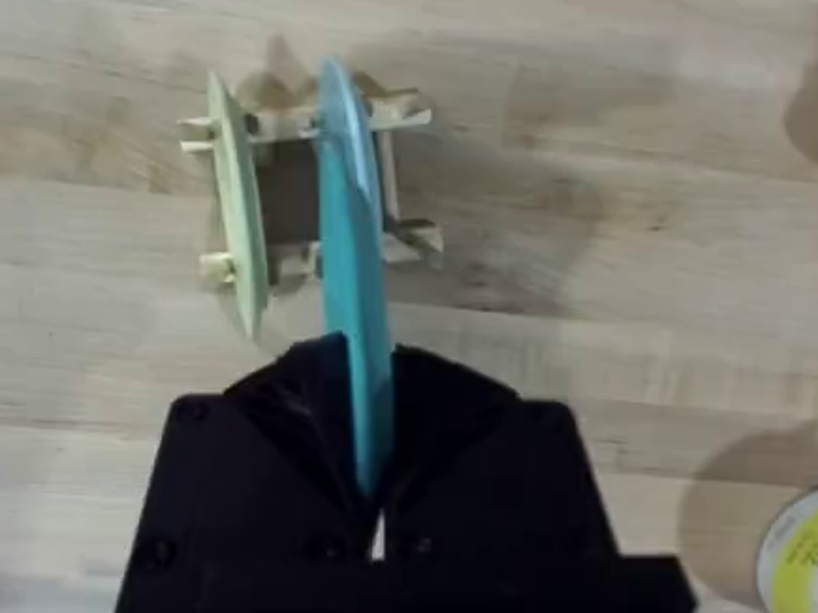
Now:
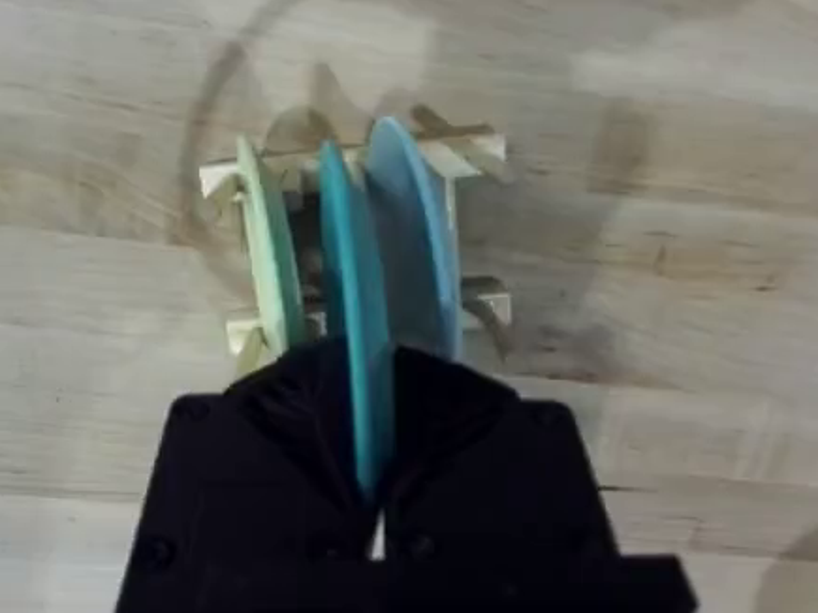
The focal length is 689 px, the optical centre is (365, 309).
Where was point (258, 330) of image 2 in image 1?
[227, 260]
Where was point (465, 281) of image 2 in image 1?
[403, 222]
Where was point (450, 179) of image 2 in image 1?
[387, 132]
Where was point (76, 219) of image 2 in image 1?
[72, 170]
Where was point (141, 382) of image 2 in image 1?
[125, 317]
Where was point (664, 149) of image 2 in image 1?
[563, 109]
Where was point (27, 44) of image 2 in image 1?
[36, 22]
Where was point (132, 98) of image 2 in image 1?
[122, 67]
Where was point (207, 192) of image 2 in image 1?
[185, 147]
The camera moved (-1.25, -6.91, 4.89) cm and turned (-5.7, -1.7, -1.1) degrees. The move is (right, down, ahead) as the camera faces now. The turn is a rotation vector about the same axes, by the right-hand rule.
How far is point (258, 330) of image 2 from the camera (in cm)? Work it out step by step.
Match in image 1: (227, 260)
Lens distortion: small
Corrected for the turn = (227, 260) rotated by (5.7, 1.7, 1.1) degrees = (248, 188)
Parallax in y = 188 - 330 = -142 px
Pixels from centre = 188 - 309 = -121 px
Depth = (focal length * move down - pixels from centre * move ahead) / parallax = (689 * (-6.91) - (-121) * 4.89) / (-142) = (-4760.99 - (-591.69)) / (-142) = -4169.3 / (-142) = 29.4 cm
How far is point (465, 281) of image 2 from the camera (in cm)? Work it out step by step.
Match in image 1: (403, 222)
Lens distortion: small
Corrected for the turn = (403, 222) rotated by (5.7, 1.7, 1.1) degrees = (427, 152)
Parallax in y = 152 - 281 = -129 px
Pixels from centre = 152 - 309 = -157 px
Depth = (focal length * move down - pixels from centre * move ahead) / parallax = (689 * (-6.91) - (-157) * 4.89) / (-129) = (-4760.99 - (-767.73)) / (-129) = -3993.26 / (-129) = 31.0 cm
